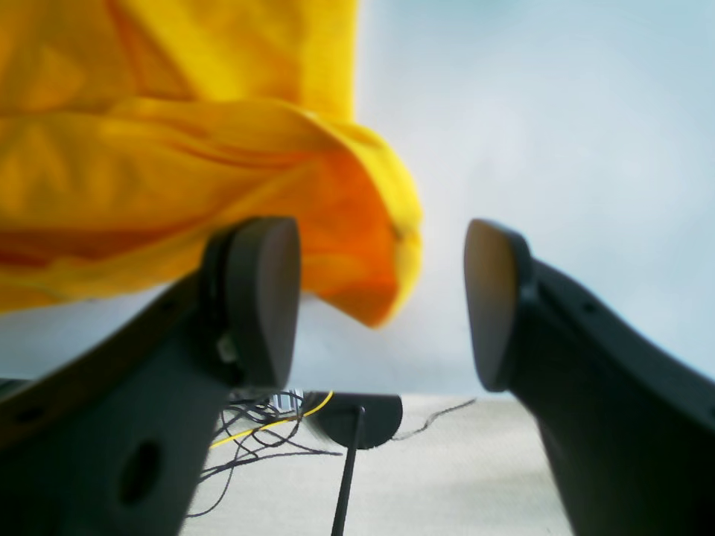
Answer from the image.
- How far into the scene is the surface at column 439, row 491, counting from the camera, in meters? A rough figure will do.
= 1.05
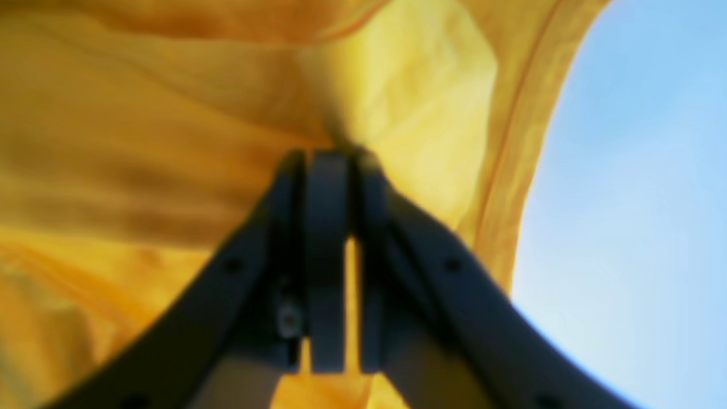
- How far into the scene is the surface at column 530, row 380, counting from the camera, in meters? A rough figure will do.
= 0.06
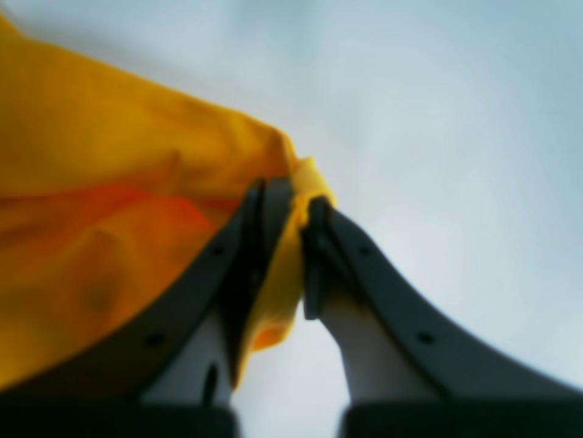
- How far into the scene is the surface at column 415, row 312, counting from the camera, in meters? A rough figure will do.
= 0.06
